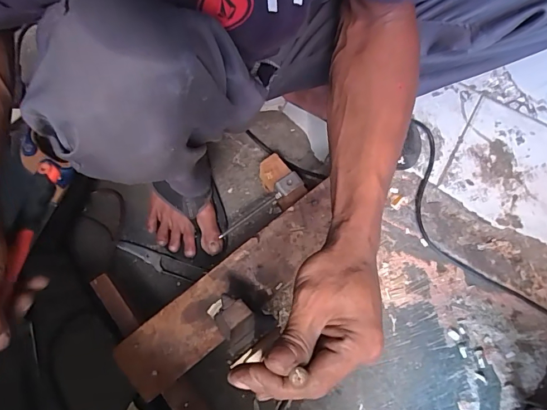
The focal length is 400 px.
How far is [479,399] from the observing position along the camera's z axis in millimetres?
591

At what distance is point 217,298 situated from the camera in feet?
1.685

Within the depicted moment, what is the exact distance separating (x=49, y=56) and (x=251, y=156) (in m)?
0.475

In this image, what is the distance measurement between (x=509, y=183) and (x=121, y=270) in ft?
2.136

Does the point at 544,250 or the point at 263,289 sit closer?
the point at 263,289

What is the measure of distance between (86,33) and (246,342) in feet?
1.072

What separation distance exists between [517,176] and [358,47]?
46.0 centimetres

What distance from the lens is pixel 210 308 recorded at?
509 millimetres

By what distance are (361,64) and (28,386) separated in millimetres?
611

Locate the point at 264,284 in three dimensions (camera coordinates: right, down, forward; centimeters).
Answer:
(-1.3, 10.4, 52.2)

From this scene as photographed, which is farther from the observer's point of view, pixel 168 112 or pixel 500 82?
pixel 500 82

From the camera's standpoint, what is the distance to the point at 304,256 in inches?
21.04

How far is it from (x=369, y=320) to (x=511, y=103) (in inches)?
24.84

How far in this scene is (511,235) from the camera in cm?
65.9

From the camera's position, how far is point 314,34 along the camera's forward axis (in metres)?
0.483

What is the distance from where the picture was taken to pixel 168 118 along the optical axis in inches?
9.90

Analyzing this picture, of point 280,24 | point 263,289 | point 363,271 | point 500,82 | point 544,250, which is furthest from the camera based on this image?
point 500,82

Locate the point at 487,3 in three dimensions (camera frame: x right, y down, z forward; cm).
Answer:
(18.8, -17.8, 35.6)

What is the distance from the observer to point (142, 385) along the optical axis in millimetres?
484

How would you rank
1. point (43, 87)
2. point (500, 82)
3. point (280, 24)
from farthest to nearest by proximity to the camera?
point (500, 82), point (280, 24), point (43, 87)

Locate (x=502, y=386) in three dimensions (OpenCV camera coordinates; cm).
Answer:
(33.6, 26.8, 59.6)

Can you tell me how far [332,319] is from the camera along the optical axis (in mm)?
278

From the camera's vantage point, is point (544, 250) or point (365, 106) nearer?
point (365, 106)
